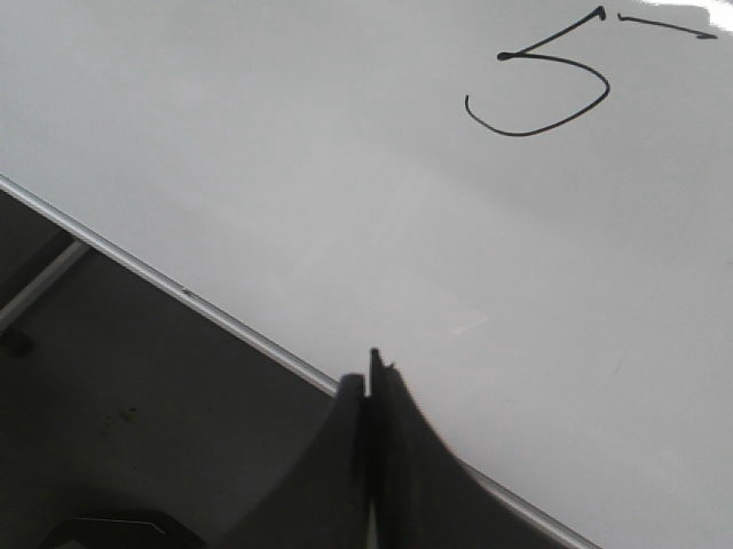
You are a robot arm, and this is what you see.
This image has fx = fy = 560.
Query: Say the depth of the surface at (x=16, y=360).
Result: 124.1 cm
Query: Say the depth of the surface at (x=549, y=443).
Result: 43.0 cm
Query: Say the depth of the surface at (x=391, y=459).
Result: 8.2 cm
Query: Say the depth of the surface at (x=520, y=522).
Result: 6.5 cm
Query: Say the depth of the surface at (x=107, y=423).
Result: 118.6 cm
